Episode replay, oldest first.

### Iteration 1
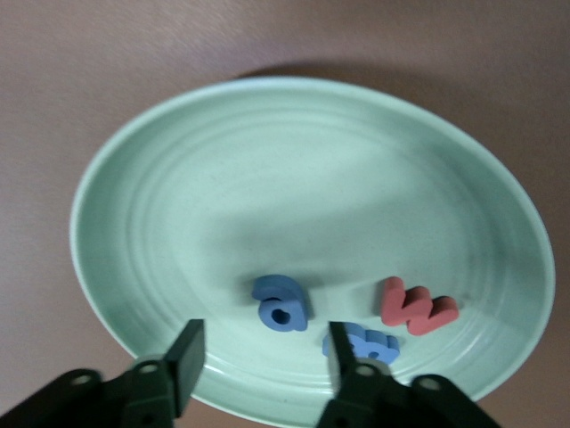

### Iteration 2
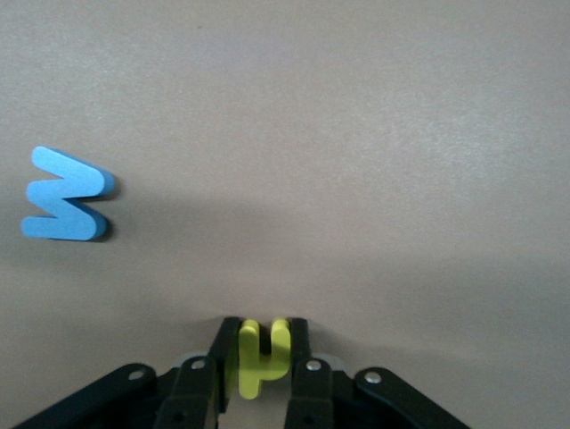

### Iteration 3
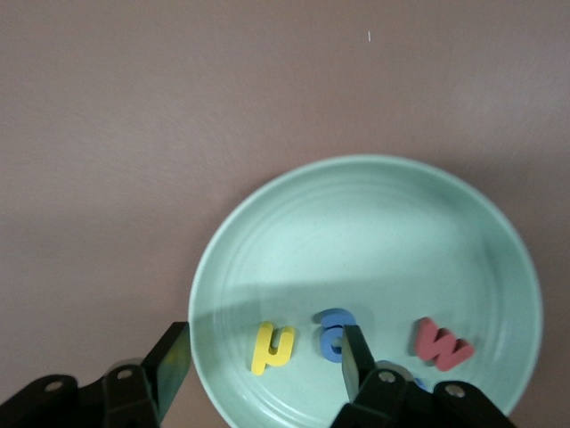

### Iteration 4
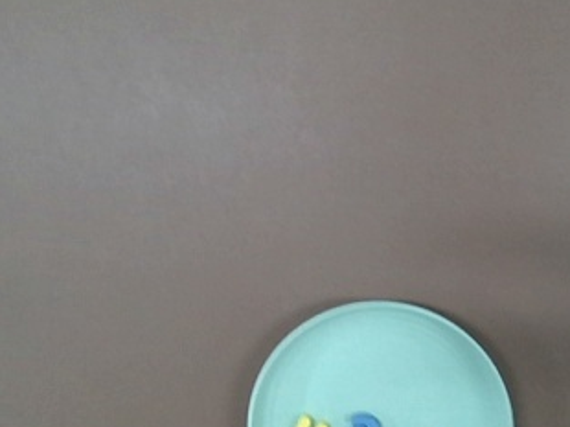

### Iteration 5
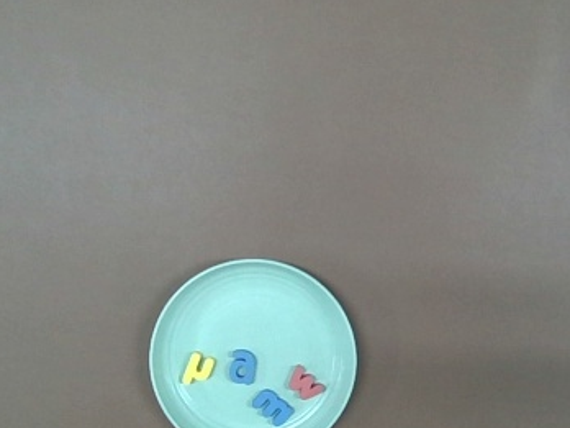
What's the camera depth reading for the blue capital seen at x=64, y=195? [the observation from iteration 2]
5.6 inches
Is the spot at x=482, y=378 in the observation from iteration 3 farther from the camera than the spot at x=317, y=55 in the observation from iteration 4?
no
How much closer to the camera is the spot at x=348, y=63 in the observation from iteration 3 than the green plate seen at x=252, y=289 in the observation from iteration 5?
16.8 inches
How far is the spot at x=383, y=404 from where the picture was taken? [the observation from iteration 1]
4.0 inches
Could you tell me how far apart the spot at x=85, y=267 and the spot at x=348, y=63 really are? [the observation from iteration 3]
8.3 inches
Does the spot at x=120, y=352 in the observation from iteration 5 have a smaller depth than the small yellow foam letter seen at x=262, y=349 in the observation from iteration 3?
no
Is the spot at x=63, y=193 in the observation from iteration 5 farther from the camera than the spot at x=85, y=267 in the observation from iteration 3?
yes
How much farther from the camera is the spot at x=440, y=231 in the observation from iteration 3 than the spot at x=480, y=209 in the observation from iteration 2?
2.4 inches
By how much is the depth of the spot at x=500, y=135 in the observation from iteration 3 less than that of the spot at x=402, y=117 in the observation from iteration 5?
16.8 inches
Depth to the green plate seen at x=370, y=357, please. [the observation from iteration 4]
21.5 inches
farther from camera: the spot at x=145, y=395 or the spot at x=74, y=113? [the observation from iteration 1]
the spot at x=74, y=113
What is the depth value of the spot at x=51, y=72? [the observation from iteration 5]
24.9 inches
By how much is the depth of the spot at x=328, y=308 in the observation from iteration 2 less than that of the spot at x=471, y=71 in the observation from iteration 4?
14.8 inches
